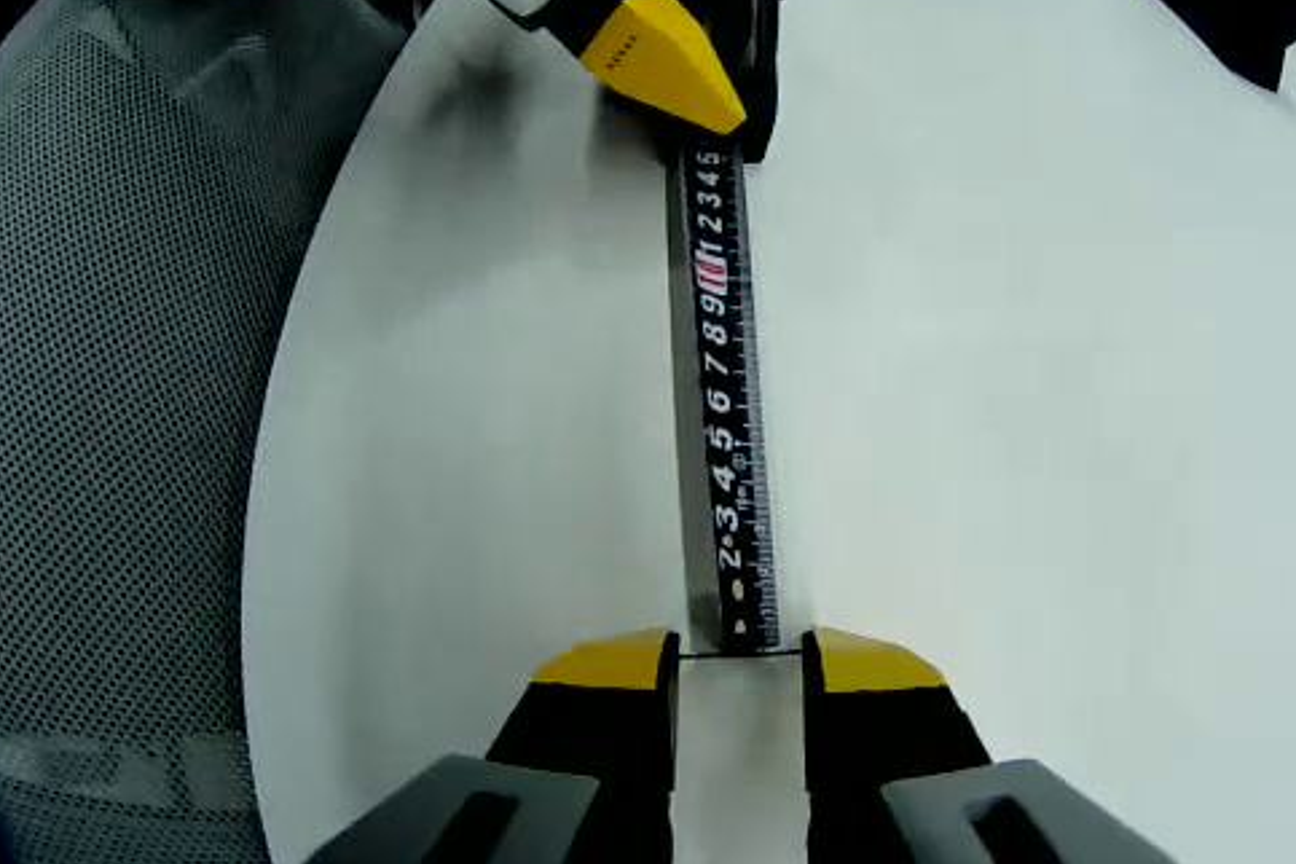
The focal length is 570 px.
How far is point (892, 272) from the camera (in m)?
0.171
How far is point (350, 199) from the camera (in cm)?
19.7
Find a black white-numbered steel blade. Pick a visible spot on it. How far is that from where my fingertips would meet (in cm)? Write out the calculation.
Where the fingertips would meet: pixel (738, 625), depth ~ 12.5 cm
Black white-numbered steel blade: pixel (720, 433), depth ~ 14.5 cm
Ahead = object depth - fingertip depth = 14.5 - 12.5 = 2.0 cm
Right of the fingertips ~ -0.4 cm
Down from the fingertips ~ -4.4 cm
Straight-line distance = sqrt(ahead**2 + right**2 + down**2) = sqrt(2.0**2 + (-0.4)**2 + (-4.4)**2) = 4.8 cm
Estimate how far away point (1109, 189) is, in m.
0.189
